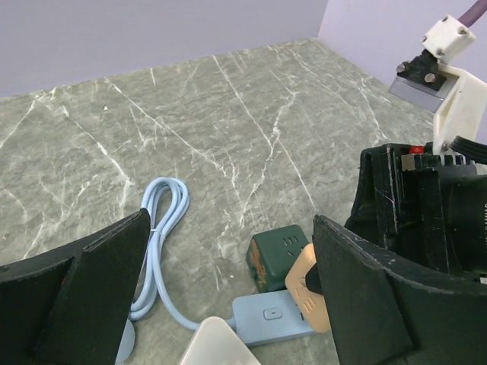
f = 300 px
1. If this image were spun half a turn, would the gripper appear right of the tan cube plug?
yes
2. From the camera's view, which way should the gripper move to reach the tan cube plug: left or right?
right
